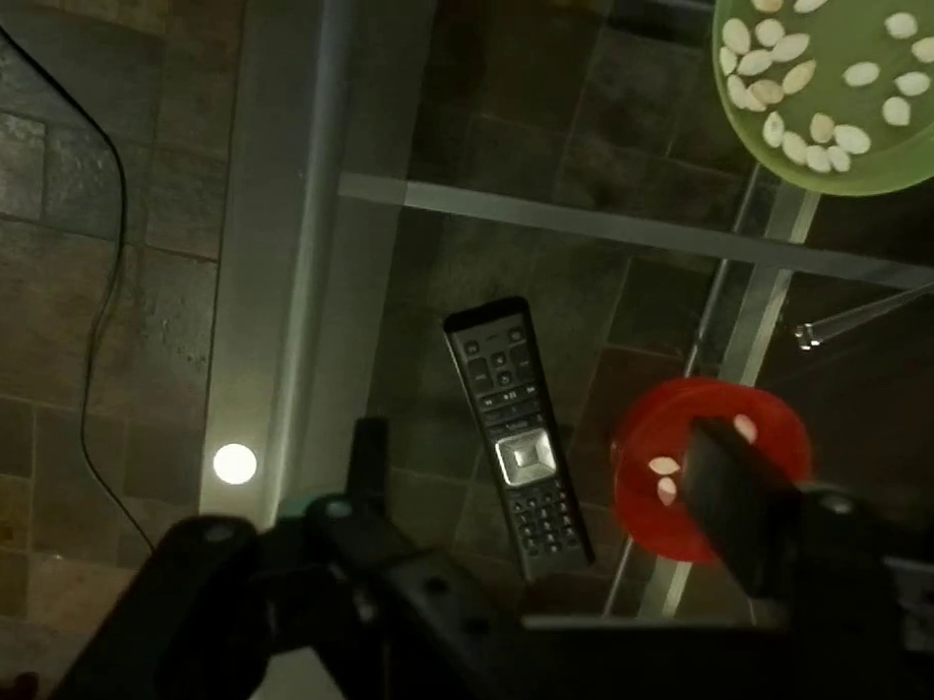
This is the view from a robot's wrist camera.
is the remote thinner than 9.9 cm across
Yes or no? yes
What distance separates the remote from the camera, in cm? 43.7
